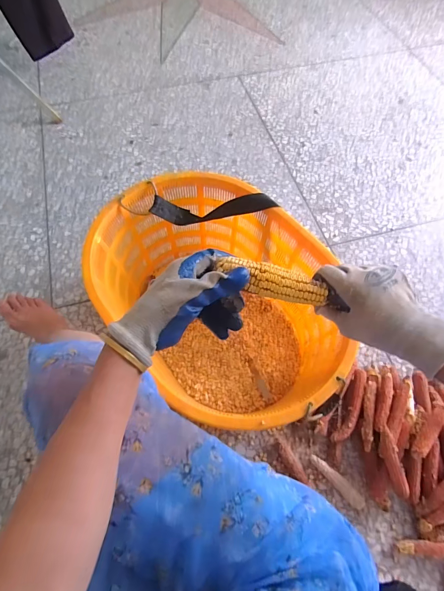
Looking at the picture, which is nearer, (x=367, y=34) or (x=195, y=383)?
(x=195, y=383)

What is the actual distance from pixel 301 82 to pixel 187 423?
69.96 inches

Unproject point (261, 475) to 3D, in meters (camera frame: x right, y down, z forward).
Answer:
(0.049, 0.222, 0.402)

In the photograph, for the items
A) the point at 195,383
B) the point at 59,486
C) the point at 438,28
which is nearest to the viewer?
the point at 59,486

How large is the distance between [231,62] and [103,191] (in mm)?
1068

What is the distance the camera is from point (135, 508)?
324 mm

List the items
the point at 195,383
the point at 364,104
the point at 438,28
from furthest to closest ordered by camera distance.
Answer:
1. the point at 438,28
2. the point at 364,104
3. the point at 195,383

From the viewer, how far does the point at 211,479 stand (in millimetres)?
357

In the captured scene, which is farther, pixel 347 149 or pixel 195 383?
pixel 347 149

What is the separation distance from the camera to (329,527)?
39.8 centimetres

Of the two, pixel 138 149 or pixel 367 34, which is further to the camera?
pixel 367 34

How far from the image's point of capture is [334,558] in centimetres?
36.0

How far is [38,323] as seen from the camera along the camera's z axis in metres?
0.76

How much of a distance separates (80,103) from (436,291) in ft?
5.47

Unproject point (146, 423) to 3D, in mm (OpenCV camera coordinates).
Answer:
(-84, 142, 359)

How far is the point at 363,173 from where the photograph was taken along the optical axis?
1309 mm

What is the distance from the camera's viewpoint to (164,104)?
1.50 meters

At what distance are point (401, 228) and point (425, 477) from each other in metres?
0.81

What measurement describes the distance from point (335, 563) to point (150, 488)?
22.0cm

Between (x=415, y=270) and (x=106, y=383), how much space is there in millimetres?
1110

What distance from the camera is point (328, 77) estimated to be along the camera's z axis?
64.74 inches

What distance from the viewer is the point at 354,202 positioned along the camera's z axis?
4.042 ft

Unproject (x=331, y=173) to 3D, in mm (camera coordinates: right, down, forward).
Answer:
(439, -489, 1303)
